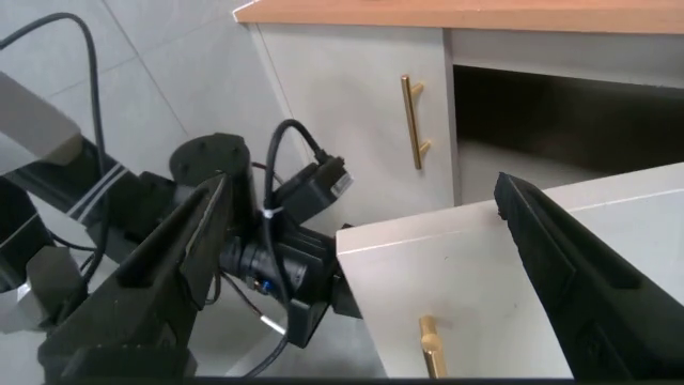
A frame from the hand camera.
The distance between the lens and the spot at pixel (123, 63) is 54.1 cm.
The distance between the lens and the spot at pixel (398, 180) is 59.6 cm.
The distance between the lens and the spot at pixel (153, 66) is 56.5 cm.
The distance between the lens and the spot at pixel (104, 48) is 52.1 cm.
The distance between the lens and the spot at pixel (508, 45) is 33.8 cm.
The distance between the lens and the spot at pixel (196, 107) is 62.7 cm.
